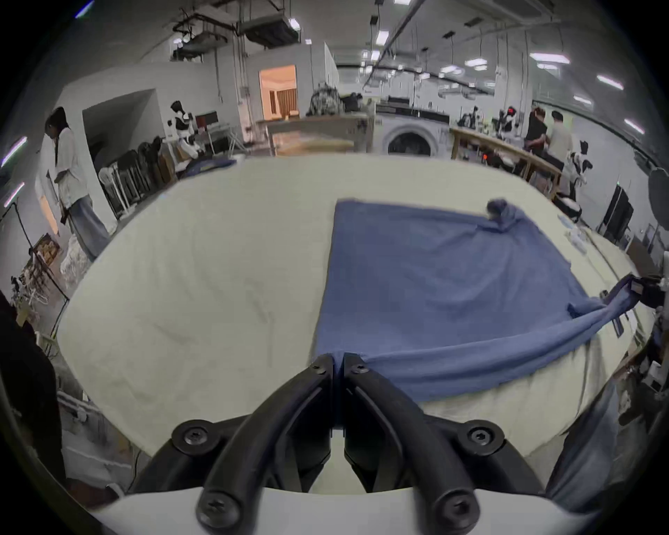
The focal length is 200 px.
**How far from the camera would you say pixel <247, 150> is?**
395.9 centimeters.

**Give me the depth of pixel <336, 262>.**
31.8 centimeters.

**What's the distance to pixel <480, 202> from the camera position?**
49.7 centimeters.

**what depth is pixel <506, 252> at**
33.1 centimeters.

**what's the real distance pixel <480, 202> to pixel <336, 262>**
53.2 centimeters.

